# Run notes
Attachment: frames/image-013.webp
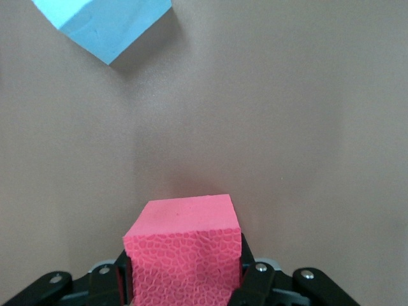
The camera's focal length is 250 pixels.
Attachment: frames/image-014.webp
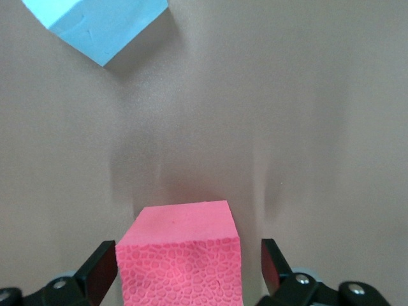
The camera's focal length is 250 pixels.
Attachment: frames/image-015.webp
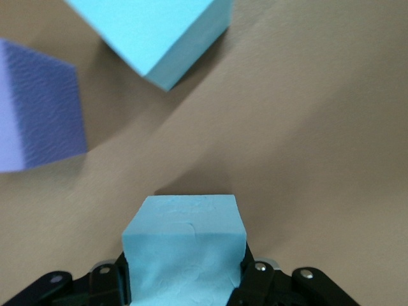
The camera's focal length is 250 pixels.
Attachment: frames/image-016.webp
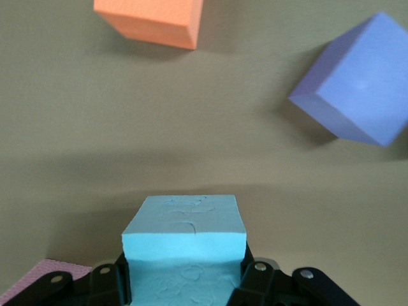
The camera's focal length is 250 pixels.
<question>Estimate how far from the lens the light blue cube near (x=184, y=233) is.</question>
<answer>About 4.6in</answer>
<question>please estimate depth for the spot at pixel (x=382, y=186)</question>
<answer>About 8.8in</answer>
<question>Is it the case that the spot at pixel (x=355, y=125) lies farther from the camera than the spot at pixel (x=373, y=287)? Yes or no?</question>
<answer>No</answer>
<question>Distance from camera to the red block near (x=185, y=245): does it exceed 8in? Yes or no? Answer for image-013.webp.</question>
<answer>No</answer>
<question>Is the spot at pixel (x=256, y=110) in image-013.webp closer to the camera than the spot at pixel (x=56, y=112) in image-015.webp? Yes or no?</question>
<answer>No</answer>
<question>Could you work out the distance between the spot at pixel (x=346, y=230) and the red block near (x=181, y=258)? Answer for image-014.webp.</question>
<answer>About 5.2in</answer>
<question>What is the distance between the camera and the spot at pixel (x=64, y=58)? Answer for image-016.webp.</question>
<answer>About 8.6in</answer>
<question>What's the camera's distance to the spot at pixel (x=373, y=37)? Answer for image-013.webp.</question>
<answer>About 6.7in</answer>
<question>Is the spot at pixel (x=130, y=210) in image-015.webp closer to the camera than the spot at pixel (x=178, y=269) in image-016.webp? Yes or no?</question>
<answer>No</answer>
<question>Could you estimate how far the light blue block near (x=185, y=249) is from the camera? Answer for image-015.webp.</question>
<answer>About 4.6in</answer>
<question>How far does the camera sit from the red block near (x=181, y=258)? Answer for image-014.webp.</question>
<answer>About 4.5in</answer>
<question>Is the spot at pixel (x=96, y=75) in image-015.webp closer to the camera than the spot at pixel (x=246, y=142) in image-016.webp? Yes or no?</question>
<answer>Yes</answer>
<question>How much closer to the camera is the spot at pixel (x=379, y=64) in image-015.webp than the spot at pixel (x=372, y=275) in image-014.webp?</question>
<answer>1.0in</answer>
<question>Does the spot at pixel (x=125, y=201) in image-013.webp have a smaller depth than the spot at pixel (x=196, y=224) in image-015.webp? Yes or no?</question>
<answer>No</answer>
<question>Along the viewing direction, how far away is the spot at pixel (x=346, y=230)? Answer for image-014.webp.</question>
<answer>About 7.1in</answer>
